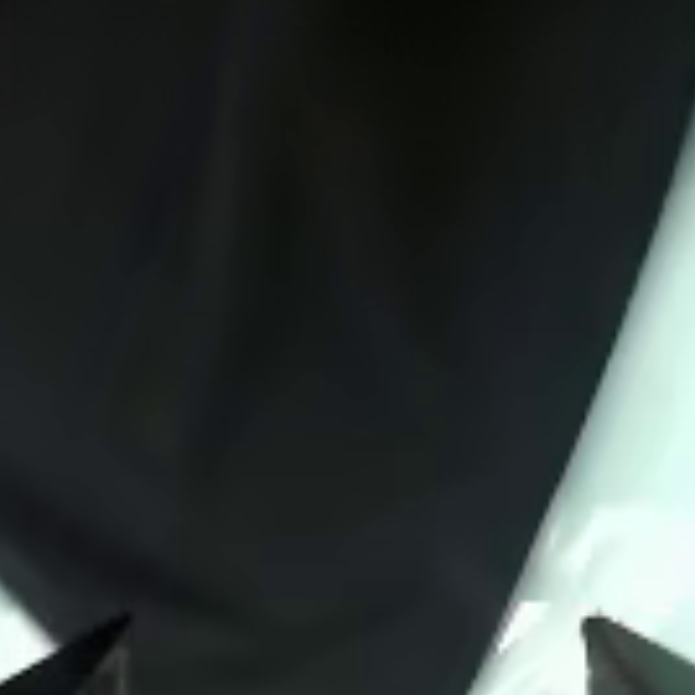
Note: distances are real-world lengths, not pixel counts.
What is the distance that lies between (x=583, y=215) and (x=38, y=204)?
170mm

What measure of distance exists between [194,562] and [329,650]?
0.170ft

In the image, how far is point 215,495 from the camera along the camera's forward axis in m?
0.34

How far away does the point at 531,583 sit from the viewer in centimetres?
27.8

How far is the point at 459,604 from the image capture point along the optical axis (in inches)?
11.55

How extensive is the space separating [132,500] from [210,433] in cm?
5.0

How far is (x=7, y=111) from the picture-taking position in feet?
1.10

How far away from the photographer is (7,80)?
1.082ft

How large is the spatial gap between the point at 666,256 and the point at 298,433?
0.377 feet

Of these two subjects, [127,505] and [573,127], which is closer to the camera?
[573,127]

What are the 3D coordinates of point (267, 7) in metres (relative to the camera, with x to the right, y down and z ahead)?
(-0.018, -0.075, 0.267)

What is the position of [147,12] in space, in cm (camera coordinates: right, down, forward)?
(-4.8, -8.0, 28.9)

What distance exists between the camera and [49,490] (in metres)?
0.39

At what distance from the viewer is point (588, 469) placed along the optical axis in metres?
0.26

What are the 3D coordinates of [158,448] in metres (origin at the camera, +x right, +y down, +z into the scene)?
(-0.055, 0.030, 0.345)

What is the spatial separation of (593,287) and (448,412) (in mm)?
51

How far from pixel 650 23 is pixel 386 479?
127 millimetres

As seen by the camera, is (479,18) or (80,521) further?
(80,521)

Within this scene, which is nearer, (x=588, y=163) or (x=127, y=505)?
(x=588, y=163)

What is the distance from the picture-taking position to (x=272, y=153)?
10.99 inches

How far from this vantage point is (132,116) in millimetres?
304
